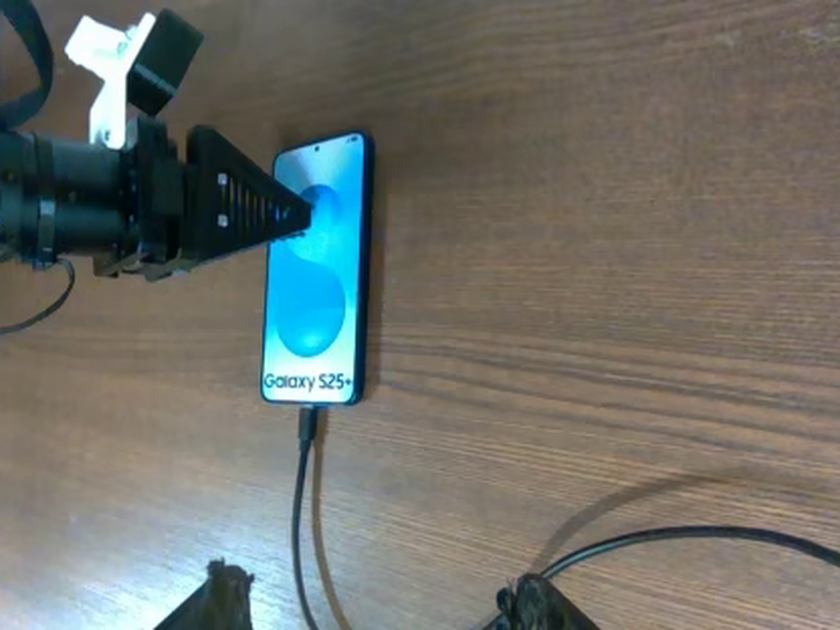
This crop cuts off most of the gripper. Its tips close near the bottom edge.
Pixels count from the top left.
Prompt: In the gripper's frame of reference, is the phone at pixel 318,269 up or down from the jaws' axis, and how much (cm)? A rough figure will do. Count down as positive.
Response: 4

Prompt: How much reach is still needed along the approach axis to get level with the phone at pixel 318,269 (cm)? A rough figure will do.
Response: 30

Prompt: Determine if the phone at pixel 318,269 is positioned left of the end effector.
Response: yes

